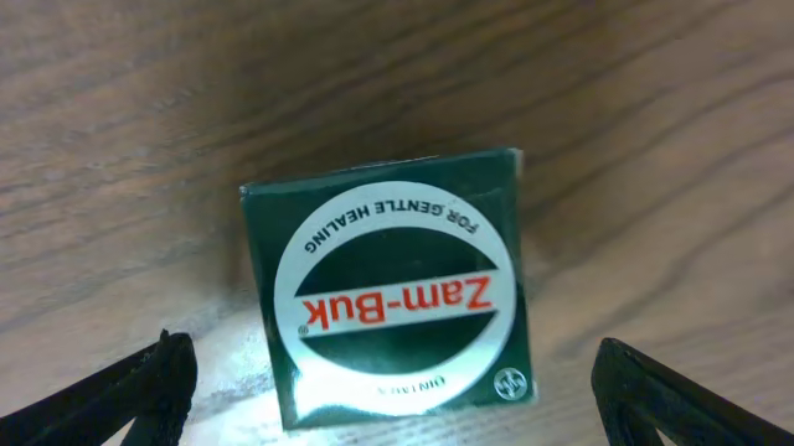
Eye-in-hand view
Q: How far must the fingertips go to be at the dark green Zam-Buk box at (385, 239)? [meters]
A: Approximately 0.031 m
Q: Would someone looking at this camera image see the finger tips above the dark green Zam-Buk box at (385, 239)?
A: No
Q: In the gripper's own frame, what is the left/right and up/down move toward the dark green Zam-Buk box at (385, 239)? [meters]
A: 0.002 m to the left and 0.030 m up
